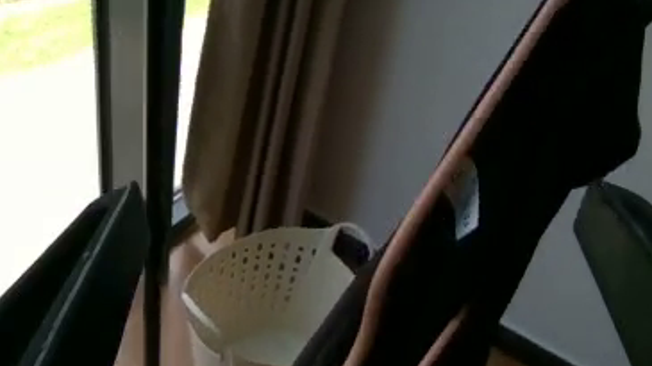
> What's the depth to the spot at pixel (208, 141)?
5.1ft
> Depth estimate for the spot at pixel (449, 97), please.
4.7ft
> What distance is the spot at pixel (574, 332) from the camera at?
5.1ft
